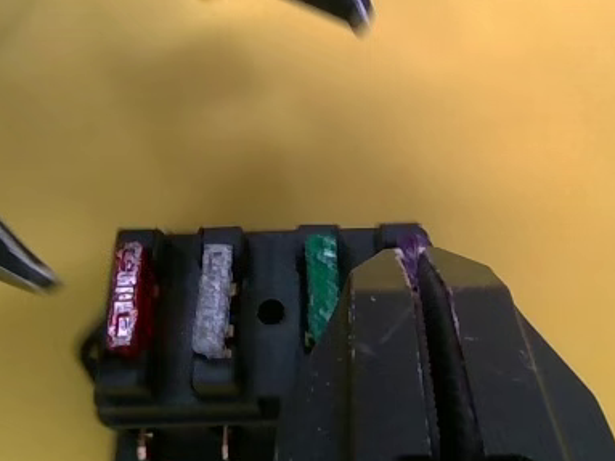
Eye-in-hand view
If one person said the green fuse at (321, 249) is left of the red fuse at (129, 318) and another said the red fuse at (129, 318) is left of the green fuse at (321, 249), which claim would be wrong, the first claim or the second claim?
the first claim
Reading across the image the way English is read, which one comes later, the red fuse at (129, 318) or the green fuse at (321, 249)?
the green fuse
